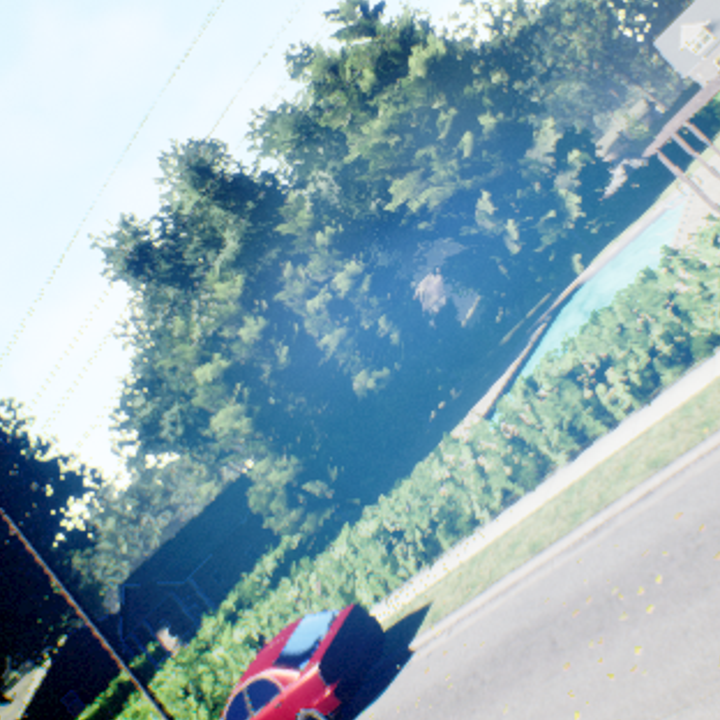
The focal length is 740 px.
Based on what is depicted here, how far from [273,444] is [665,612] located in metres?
27.3

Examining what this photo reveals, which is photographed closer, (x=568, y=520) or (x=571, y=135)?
(x=568, y=520)

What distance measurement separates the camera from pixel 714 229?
12.3 m

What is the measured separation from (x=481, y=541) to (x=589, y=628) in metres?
6.50

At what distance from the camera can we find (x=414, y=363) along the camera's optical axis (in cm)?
4213

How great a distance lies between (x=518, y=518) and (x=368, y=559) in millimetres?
5796

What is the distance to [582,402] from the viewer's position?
47.7 ft

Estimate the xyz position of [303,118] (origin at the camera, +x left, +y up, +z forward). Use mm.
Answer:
(5549, 24277, 70308)

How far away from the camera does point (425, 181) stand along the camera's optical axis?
163 feet

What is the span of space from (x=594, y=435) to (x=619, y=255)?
91.7 ft

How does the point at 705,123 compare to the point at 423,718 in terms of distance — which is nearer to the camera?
the point at 423,718

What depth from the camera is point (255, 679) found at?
1520 centimetres

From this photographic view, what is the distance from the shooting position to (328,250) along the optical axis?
4668 cm

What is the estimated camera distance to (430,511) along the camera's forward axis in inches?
725

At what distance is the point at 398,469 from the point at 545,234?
54.7 feet

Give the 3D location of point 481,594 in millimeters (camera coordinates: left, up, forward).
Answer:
(-2075, -3740, 13436)

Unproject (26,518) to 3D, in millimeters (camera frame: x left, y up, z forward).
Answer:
(18931, -8366, 45395)

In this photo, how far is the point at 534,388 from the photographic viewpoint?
15.6 metres

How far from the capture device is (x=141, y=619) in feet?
153

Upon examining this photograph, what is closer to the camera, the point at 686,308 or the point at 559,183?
the point at 686,308

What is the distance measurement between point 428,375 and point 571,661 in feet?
120

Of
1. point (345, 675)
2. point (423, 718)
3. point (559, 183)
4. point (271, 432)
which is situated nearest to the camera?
point (423, 718)

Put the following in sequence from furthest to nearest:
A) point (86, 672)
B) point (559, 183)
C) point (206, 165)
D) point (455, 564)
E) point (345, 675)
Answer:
point (86, 672) > point (206, 165) > point (559, 183) > point (455, 564) > point (345, 675)
